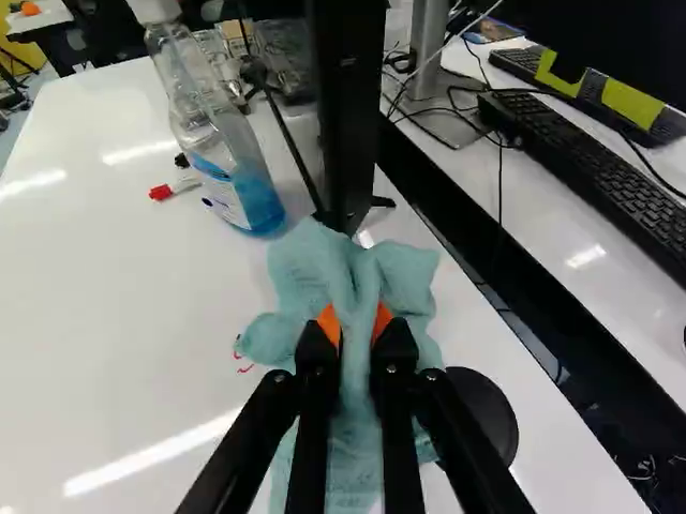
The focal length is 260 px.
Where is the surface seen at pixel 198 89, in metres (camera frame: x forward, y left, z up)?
(0.209, 0.128, 0.147)

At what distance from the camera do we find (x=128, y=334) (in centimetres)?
26.9

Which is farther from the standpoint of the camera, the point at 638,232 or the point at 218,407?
the point at 638,232

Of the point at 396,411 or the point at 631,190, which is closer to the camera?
the point at 396,411

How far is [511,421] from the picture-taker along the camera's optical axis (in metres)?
0.226

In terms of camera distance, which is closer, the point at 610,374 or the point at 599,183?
the point at 610,374

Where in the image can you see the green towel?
(354, 281)

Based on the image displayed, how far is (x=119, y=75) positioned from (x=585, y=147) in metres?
0.984

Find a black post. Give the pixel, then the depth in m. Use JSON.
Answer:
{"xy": [349, 119], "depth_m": 0.168}

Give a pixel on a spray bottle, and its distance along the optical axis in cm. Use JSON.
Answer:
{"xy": [237, 177], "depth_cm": 25.9}

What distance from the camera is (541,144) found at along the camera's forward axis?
393mm

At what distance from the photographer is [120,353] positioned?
25.8 cm

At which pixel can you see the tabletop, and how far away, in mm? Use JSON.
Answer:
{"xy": [119, 321], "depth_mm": 276}

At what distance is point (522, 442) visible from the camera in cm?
21.9

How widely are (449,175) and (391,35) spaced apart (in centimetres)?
47.7

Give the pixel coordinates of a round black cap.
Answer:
(482,416)

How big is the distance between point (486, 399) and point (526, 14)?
496 millimetres

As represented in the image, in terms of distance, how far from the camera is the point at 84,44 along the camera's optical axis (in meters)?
0.904

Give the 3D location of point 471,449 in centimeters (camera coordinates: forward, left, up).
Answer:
(9.1, -4.2, -6.6)

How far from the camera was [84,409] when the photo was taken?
230 mm

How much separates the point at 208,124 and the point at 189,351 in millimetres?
220

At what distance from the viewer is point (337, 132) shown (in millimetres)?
165

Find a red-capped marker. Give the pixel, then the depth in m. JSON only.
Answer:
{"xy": [170, 190], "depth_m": 0.375}
